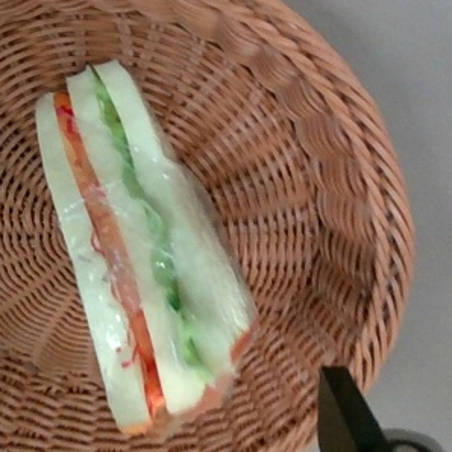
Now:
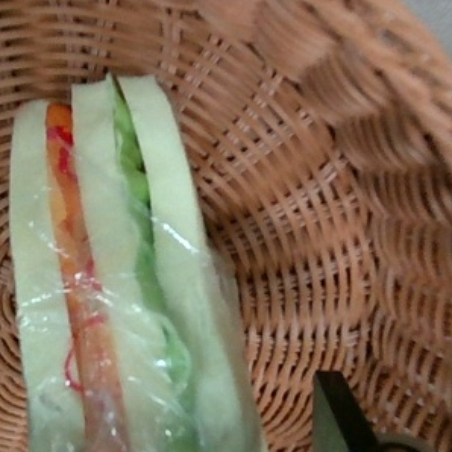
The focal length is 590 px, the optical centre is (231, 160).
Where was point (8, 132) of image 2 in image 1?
[34, 120]
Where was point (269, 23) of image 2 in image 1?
[177, 8]
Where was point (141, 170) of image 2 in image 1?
[118, 120]
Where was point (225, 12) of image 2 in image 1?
[150, 8]
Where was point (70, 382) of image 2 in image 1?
[95, 249]
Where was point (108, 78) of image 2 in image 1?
[87, 68]
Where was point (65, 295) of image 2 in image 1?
[84, 202]
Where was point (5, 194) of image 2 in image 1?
[40, 159]
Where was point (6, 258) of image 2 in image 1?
[54, 209]
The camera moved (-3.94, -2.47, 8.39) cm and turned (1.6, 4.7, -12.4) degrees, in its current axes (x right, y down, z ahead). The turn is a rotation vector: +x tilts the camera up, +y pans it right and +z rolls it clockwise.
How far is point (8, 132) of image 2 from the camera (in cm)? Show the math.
Same point in image 1: (34, 120)
Lens distortion: small
Corrected for the turn = (34, 120) rotated by (-1.6, -4.7, 12.4) degrees = (-9, 88)
Disparity in y = 88 − 132 = -44 px
Pixels from centre = 88 − 160 = -72 px
Depth = (focal length × move down − pixels from centre × move ahead) / disparity = (590 × (-2.47) − (-72) × 8.39) / (-44) = (-1457.3 − (-604.08)) / (-44) = -853.22 / (-44) = 19.4 cm
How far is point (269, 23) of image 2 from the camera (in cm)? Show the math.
Same point in image 1: (177, 8)
Lens distortion: small
Corrected for the turn = (177, 8) rotated by (-1.6, -4.7, 12.4) degrees = (161, 11)
Disparity in x = 161 − 269 = -108 px
Pixels from centre = 161 − 231 = -70 px
Depth = (focal length × move right − pixels from centre × move ahead) / disparity = (590 × (-3.94) − (-70) × 8.39) / (-108) = (-2324.6 − (-587.3)) / (-108) = -1737.3 / (-108) = 16.1 cm
